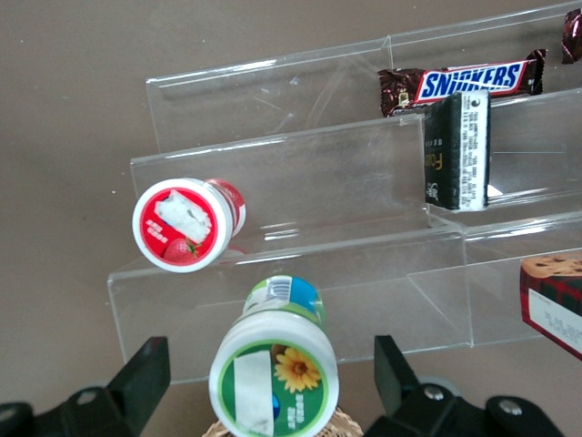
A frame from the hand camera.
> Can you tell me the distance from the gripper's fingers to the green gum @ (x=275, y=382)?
0.019m
